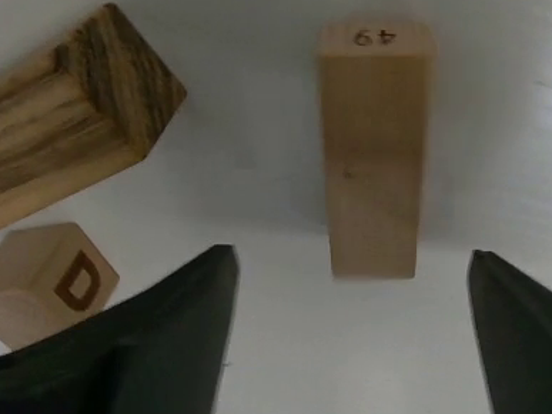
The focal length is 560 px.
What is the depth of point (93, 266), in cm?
19.3
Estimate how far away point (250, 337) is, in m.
0.220
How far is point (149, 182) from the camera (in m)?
0.172
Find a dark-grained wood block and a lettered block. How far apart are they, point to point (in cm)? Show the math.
Dark-grained wood block: pixel (83, 109), depth ≈ 12.1 cm
Lettered block: pixel (44, 280), depth ≈ 17.4 cm
Offset in the image plane ≈ 6.0 cm
Depth offset = 17.4 - 12.1 = 5.3 cm
Distance = √(offset in the image plane² + depth offset²) = √(6.0² + 5.3²) = 8.0 cm
